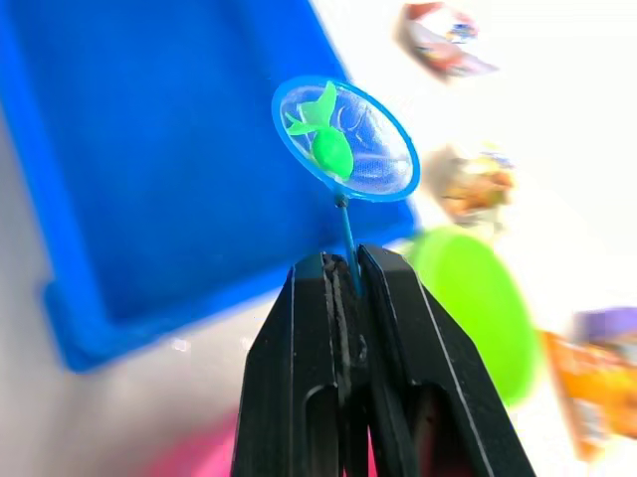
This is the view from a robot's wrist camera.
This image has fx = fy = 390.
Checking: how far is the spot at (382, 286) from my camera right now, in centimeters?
7.0 centimeters

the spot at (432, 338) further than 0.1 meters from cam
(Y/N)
N

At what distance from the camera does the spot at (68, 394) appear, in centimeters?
17.6 centimeters

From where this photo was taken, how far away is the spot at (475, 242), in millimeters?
275 millimeters

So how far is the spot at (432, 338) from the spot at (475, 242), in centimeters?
23.3 centimeters

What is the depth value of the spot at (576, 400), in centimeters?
36.8 centimeters

